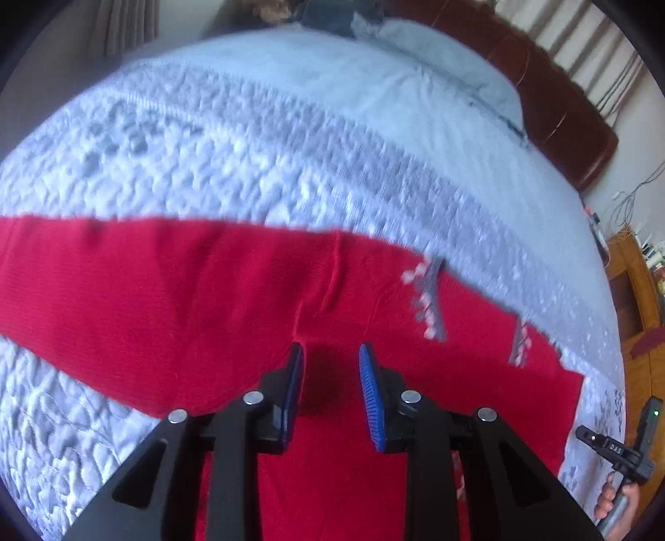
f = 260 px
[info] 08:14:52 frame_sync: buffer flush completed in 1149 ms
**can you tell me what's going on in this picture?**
a red knit garment is spread out on a quilted bed in front of a black two-jaw gripper, with part of a second gripper held by a hand at the right edge.

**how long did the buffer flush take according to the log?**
1149 ms

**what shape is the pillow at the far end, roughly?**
a rounded rectangle

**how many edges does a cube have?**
12 edges

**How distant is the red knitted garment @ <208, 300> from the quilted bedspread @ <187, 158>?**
15.5 centimeters

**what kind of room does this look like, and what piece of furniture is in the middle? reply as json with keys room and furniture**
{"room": "bedroom", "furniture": "bed"}

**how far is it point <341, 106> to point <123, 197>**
35.2 centimeters

